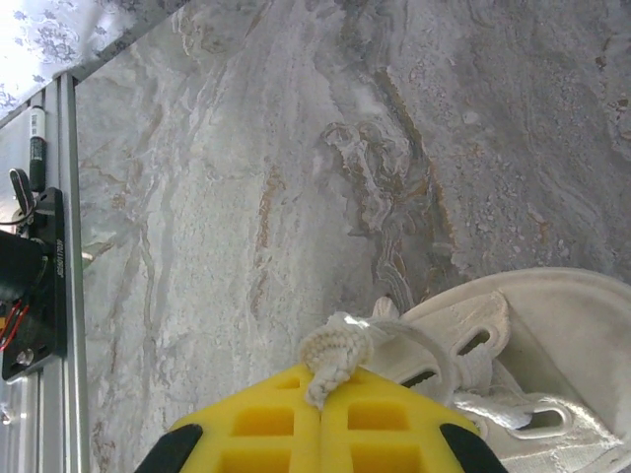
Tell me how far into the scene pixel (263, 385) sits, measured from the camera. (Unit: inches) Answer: 3.1in
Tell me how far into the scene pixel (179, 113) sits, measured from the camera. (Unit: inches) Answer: 15.7in
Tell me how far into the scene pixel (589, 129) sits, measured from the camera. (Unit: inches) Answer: 9.1in
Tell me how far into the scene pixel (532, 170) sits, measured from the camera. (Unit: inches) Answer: 9.3in
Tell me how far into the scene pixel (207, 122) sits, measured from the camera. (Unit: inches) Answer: 14.8in
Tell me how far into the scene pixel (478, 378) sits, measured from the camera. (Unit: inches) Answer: 6.2in
